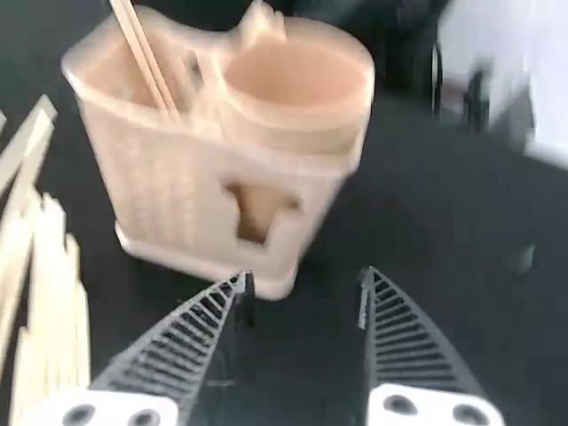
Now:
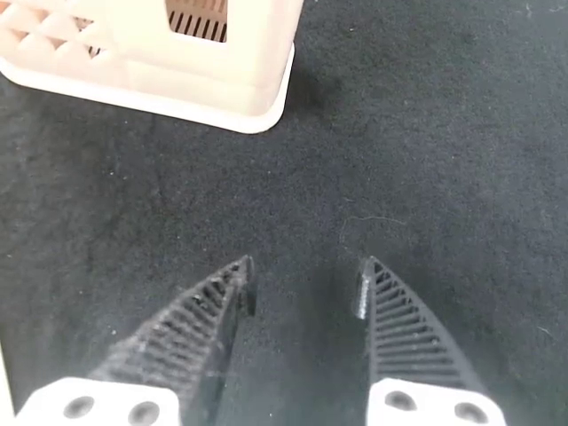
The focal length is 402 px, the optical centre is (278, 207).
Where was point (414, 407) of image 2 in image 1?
on the gripper
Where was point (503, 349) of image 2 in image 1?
out of view
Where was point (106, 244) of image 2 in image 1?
hidden
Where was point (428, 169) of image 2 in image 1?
hidden
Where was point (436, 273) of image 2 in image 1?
hidden
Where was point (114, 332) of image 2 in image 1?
hidden
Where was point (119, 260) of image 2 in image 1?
hidden
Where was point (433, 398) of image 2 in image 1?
on the gripper
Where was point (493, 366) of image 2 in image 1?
out of view
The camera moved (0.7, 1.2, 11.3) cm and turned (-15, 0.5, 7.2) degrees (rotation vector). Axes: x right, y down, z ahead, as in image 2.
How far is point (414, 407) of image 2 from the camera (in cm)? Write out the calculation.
In image 1: it moves with the camera, so can't triangulate
Depth by eye ≈ 8.1 cm
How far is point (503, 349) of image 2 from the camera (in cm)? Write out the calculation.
In image 1: out of view, so can't triangulate
Depth by eye ≈ 18.1 cm
